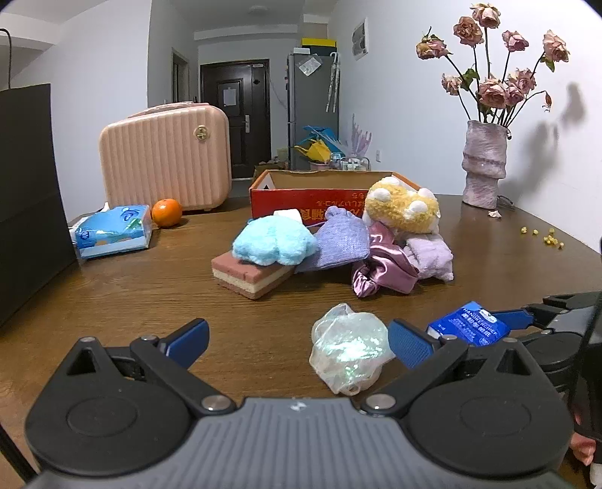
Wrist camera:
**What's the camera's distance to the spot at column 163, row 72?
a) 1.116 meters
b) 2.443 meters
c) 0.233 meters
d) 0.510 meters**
b

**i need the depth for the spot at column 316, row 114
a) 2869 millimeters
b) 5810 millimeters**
a

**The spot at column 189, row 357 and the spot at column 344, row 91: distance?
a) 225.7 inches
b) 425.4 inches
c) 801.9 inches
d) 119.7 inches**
d

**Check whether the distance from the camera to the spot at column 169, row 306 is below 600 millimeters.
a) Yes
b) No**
a

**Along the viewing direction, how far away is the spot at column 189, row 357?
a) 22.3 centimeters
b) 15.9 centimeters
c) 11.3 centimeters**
c

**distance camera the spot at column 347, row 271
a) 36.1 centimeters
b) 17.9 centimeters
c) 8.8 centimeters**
a

